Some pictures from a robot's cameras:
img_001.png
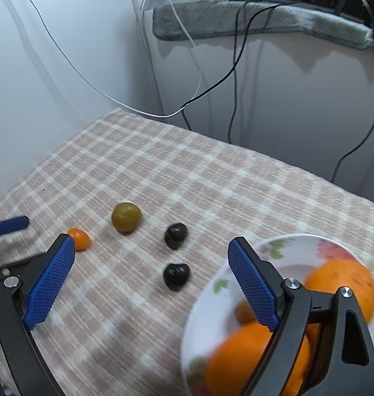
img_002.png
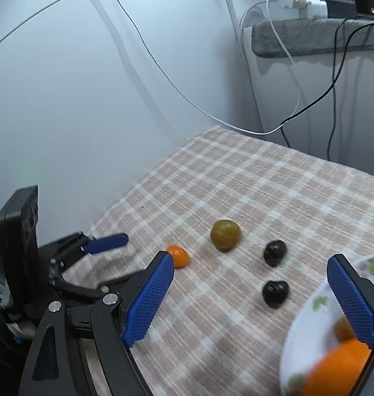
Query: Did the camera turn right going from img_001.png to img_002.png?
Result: no
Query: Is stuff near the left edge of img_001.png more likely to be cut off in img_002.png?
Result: no
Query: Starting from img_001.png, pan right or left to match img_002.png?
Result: left
